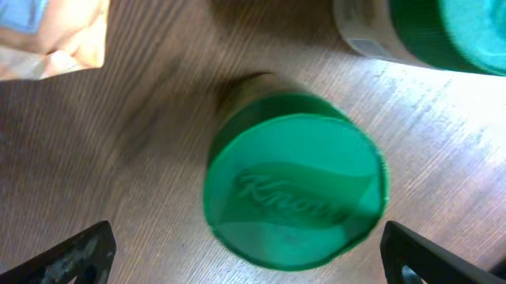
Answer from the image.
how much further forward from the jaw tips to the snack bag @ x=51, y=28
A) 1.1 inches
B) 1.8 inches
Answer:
B
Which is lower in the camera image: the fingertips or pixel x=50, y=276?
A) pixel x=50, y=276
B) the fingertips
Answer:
A
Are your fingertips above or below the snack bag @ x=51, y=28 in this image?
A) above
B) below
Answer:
B
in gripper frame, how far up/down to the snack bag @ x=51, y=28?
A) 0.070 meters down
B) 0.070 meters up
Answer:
B
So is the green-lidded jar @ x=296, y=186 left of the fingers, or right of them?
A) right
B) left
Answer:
A
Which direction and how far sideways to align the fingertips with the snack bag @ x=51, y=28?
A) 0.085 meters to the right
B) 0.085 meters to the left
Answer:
B
